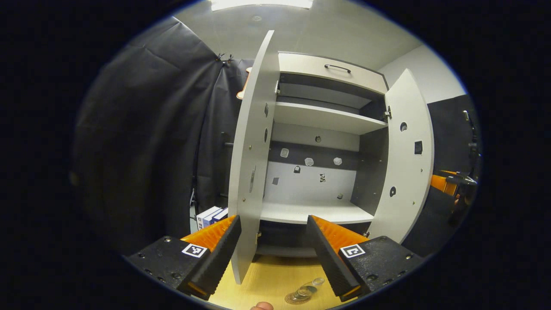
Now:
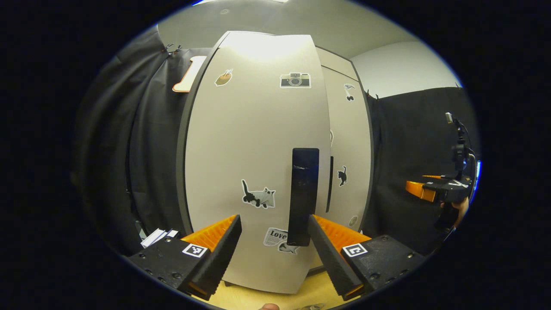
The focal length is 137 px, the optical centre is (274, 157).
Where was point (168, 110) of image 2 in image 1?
[233, 113]
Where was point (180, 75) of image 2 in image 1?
[241, 85]
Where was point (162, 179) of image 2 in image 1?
[225, 166]
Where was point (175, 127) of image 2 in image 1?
hidden
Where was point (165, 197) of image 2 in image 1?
[224, 181]
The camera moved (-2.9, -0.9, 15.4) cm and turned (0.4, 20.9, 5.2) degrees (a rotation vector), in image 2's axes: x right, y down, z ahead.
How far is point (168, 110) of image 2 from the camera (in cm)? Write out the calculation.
Match in image 1: (233, 113)
Lens distortion: too large to triangulate
Depth ≈ 45.8 cm
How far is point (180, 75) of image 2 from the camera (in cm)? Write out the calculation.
Match in image 1: (241, 85)
Lens distortion: too large to triangulate
Depth ≈ 45.4 cm
